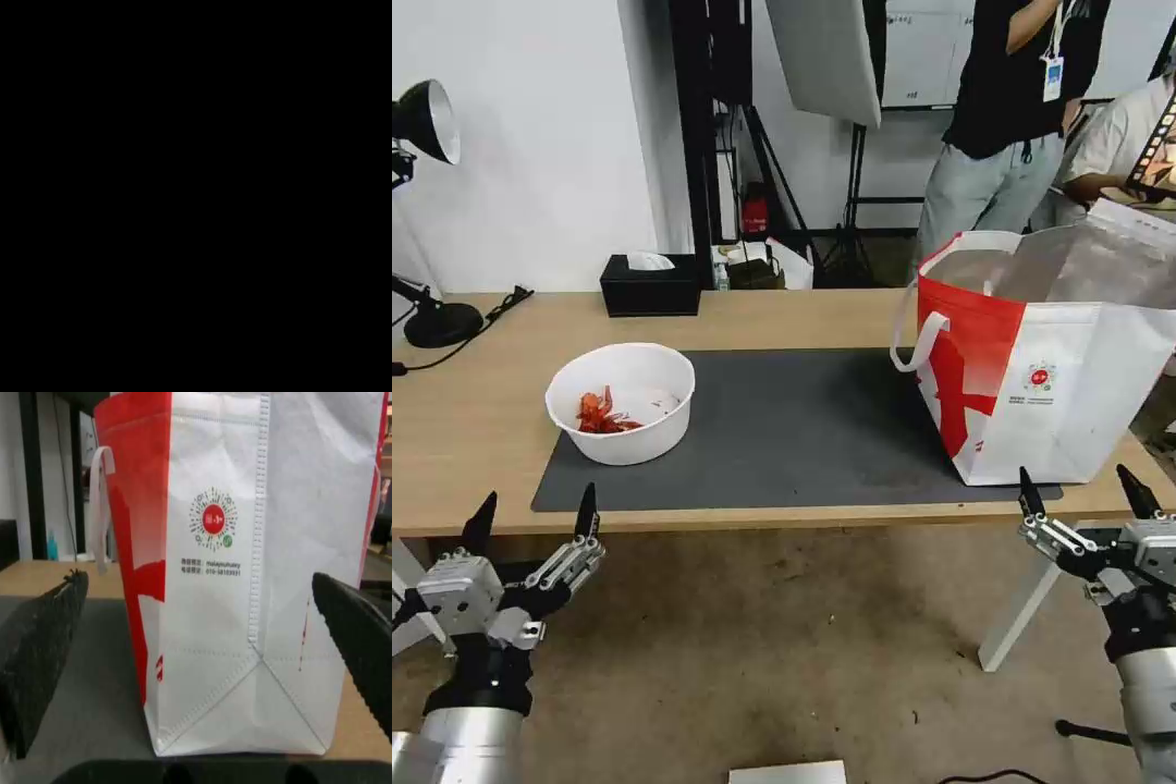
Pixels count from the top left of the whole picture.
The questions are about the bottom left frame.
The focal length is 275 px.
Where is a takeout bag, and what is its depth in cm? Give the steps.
Position in the image: (242, 564)
Edge pixels: (120, 565), (362, 570)
Apparent size = √((362 − 120)² + (570 − 565)²) = 242 px
True size ≈ 25.3 cm
Depth = focal length × true size ÷ apparent size = 275 × 25.3 ÷ 242 = 28.8 cm
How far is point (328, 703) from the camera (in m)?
0.30
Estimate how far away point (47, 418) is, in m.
1.10
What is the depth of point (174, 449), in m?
0.26
